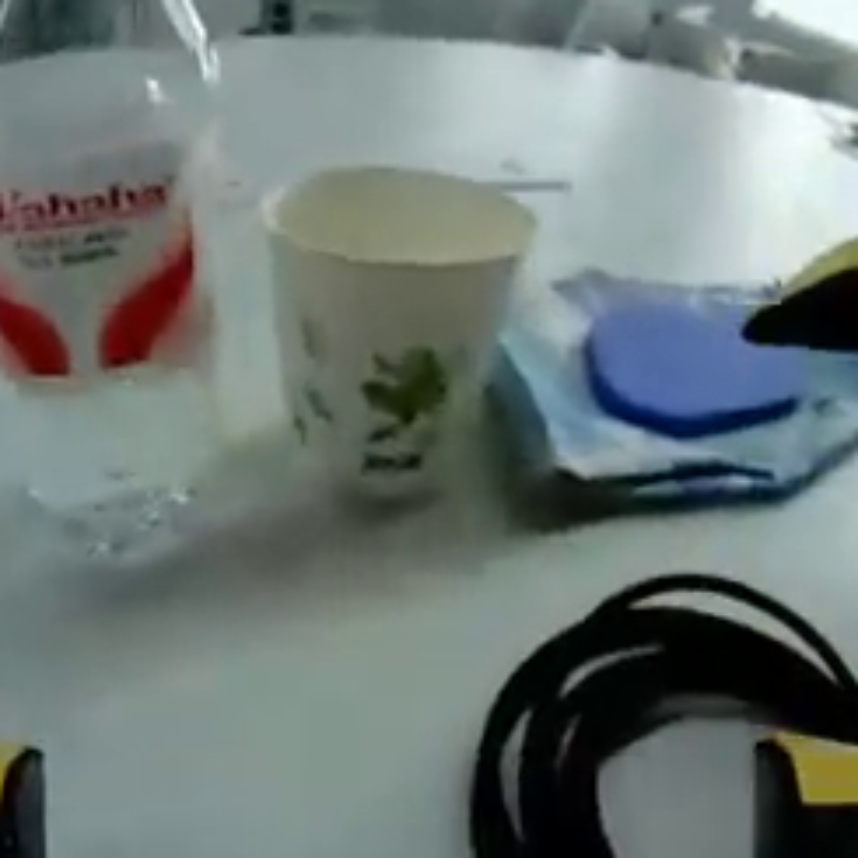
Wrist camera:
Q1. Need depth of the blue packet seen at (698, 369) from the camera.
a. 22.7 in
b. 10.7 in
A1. b.

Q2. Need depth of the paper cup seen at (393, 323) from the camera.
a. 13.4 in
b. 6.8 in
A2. b.

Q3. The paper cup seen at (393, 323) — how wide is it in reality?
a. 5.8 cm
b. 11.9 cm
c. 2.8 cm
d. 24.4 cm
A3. a.

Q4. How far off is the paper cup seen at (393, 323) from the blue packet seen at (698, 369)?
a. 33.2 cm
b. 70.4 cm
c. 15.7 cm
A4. c.

